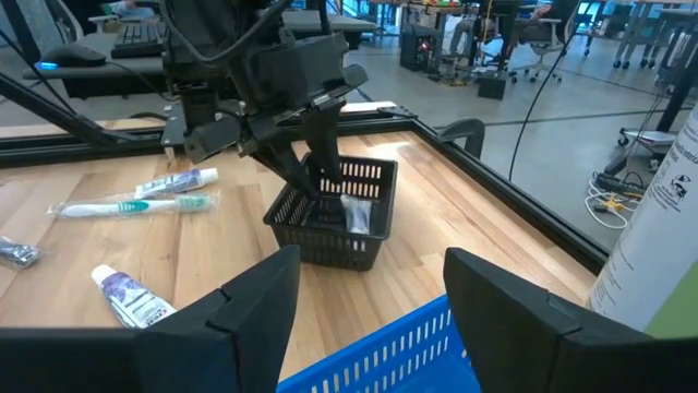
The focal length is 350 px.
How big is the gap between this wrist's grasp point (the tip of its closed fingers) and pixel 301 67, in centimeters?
20.1

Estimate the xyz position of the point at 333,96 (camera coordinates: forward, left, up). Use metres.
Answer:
(0.303, 0.012, 0.087)

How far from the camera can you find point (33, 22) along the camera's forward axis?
319.0 cm

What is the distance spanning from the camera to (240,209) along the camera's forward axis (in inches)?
16.67

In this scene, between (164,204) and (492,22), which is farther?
(492,22)

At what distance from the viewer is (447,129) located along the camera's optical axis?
57.1 centimetres

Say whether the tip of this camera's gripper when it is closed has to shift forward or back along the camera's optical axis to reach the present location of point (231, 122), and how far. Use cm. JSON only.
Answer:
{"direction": "forward", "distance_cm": 16.6}

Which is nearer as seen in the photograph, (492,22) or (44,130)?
(44,130)

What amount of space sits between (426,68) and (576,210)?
9.929ft

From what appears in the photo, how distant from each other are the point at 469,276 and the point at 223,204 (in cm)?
38.6

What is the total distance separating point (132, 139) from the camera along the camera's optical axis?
0.534 m

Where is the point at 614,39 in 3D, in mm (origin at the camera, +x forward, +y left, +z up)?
(4768, -3643, 2145)

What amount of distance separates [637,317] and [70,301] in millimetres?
411

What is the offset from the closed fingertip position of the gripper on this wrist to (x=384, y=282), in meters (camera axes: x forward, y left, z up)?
(0.218, -0.024, -0.059)

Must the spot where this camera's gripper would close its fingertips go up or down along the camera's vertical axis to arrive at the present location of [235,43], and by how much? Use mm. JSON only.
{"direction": "up", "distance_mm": 139}

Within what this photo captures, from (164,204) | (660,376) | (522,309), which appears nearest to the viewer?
(660,376)

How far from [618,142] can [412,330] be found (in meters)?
3.465

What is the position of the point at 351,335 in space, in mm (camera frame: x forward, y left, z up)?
(276, -4, -108)

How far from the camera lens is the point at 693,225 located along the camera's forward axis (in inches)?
6.79

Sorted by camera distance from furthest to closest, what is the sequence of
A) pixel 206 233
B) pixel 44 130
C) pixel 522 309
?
pixel 44 130, pixel 206 233, pixel 522 309

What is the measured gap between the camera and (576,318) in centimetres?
6.3

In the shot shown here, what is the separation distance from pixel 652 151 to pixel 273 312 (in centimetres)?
335.7

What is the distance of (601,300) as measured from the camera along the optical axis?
0.231 metres

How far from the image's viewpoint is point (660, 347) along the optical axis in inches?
1.64

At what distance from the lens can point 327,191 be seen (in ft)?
1.456

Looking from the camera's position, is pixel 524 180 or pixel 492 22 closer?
pixel 524 180

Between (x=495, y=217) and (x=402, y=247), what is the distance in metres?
0.135
